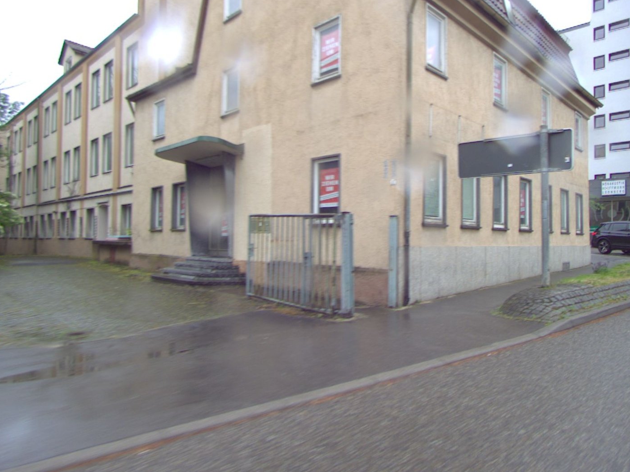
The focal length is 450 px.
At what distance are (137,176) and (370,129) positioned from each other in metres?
11.4

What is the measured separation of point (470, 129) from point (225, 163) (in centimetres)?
645

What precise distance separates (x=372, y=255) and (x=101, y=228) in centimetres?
1939

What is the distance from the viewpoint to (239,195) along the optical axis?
12.4m

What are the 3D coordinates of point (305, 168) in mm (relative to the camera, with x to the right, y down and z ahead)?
(-229, -1540, 10532)

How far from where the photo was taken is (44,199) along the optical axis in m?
31.8

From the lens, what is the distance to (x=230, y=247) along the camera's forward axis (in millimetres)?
12456

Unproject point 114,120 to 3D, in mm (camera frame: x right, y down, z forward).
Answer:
(-9885, -5517, 22255)

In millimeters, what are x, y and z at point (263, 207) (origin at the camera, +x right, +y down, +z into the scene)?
(-1335, -732, 11659)

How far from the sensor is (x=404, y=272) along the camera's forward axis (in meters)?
8.54

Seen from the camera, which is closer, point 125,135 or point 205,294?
point 205,294

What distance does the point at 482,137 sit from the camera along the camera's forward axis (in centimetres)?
924

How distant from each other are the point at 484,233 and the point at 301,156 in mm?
4894

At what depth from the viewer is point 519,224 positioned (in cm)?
1248

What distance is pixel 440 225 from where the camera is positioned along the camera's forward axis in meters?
9.51

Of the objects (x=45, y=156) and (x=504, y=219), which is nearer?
(x=504, y=219)

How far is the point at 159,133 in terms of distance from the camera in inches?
637

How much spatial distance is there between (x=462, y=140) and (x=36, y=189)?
32.9 meters

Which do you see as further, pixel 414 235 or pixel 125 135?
pixel 125 135

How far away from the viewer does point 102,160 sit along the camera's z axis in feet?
78.3

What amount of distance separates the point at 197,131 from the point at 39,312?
7479 millimetres

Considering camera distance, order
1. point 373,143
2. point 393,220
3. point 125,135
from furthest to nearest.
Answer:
point 125,135
point 373,143
point 393,220

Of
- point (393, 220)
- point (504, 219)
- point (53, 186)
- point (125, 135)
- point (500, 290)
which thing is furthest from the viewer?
point (53, 186)
